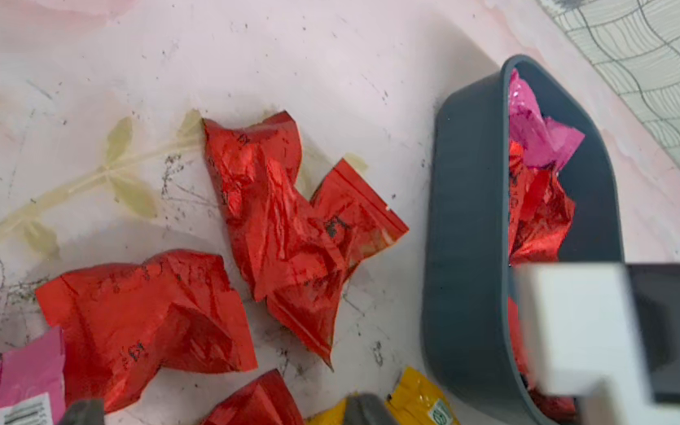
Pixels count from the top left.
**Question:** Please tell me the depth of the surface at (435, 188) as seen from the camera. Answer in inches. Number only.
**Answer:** 16.9

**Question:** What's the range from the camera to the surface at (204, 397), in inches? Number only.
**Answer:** 10.8

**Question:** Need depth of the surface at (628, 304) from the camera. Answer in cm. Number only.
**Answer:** 16.2

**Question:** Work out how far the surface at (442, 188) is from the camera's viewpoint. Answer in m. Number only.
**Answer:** 0.420

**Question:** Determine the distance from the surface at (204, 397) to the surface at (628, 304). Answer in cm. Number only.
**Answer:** 18.8

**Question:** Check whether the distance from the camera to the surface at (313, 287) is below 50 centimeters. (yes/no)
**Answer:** Yes

